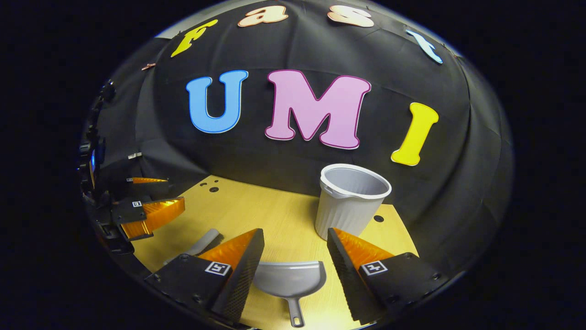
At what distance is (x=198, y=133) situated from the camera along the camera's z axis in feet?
1.91

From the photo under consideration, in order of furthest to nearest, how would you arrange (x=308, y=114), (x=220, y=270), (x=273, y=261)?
(x=308, y=114)
(x=273, y=261)
(x=220, y=270)

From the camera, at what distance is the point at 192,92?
0.46 m

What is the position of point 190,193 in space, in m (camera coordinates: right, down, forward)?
(-0.527, 0.144, 0.598)

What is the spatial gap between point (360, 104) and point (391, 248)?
1.926 feet

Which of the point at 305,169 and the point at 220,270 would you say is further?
the point at 305,169

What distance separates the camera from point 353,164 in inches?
21.67

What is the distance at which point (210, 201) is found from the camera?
0.57 meters

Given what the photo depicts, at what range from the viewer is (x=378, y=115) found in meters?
0.42

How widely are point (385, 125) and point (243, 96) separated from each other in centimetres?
54.7

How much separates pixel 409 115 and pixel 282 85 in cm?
48.2

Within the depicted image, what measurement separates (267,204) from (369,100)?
61.1 cm

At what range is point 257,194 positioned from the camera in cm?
67.1

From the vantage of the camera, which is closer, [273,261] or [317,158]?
[273,261]

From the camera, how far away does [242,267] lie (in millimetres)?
77

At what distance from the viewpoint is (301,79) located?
40.1 centimetres

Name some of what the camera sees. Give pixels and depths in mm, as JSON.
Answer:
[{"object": "grey plastic dustpan", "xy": [289, 279], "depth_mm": 281}, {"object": "pale wooden bench", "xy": [274, 215], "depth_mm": 543}]

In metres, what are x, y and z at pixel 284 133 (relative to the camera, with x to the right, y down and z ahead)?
(-0.033, -0.150, 0.530)
